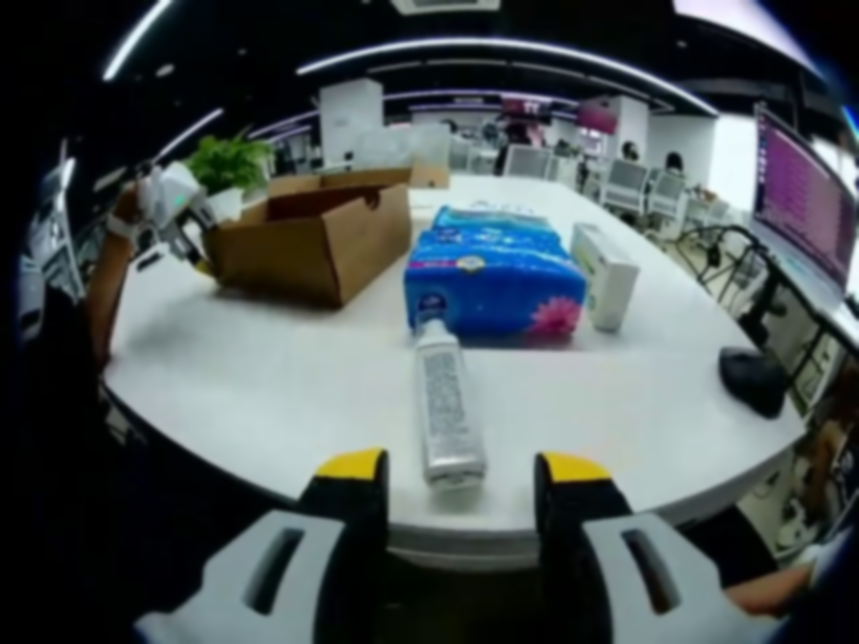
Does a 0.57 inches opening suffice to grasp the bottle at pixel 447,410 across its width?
no
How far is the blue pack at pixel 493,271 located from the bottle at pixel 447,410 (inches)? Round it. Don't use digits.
four inches
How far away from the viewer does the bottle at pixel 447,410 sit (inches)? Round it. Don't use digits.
five inches
